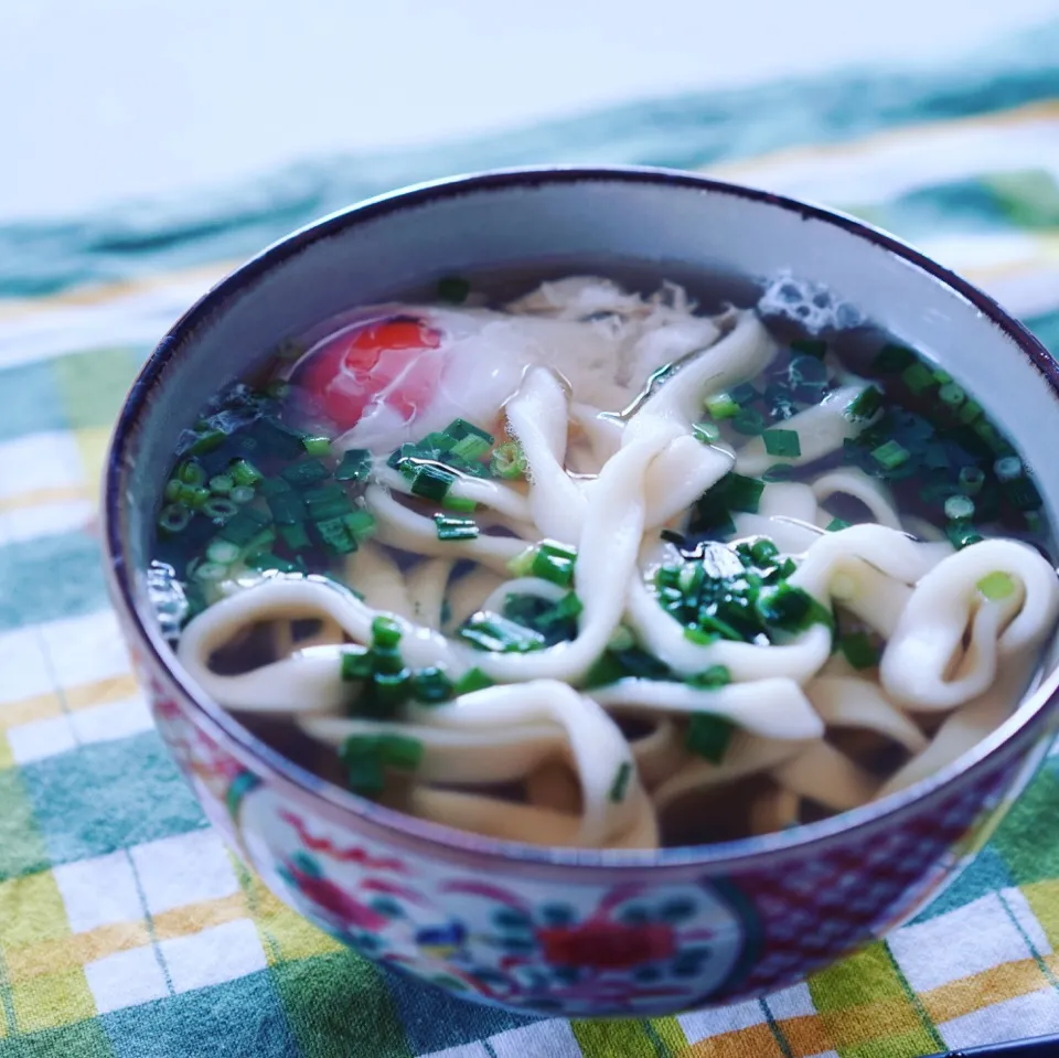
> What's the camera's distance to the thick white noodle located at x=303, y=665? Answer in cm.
33.7 cm or so.
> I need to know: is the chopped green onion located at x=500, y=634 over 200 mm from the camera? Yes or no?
Yes
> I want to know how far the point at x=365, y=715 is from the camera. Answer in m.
The point at x=365, y=715 sits about 0.333 m away.
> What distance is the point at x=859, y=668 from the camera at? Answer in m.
The point at x=859, y=668 sits about 0.347 m away.
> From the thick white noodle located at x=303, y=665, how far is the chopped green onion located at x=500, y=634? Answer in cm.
Around 3.2 cm, point to point.
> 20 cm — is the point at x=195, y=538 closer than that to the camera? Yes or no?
No
